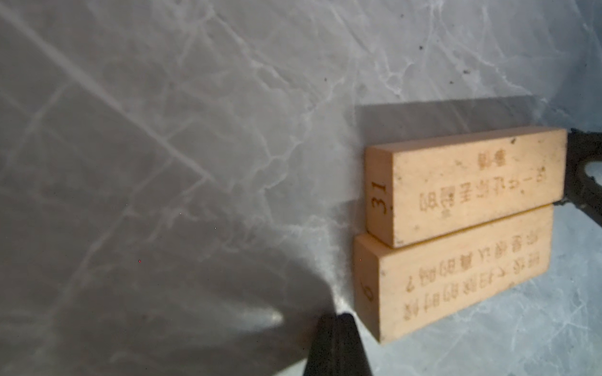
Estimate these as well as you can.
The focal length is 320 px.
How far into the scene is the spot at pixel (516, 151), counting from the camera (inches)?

It's 3.7 inches away.

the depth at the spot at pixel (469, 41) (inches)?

About 3.8 inches.

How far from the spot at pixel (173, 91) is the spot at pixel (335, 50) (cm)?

I'd say 4.1 centimeters.

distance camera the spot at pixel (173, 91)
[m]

I'd say 0.074 meters.

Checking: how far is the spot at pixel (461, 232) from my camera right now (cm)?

9.5 centimeters from the camera.

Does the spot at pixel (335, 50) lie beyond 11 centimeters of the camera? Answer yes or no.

no

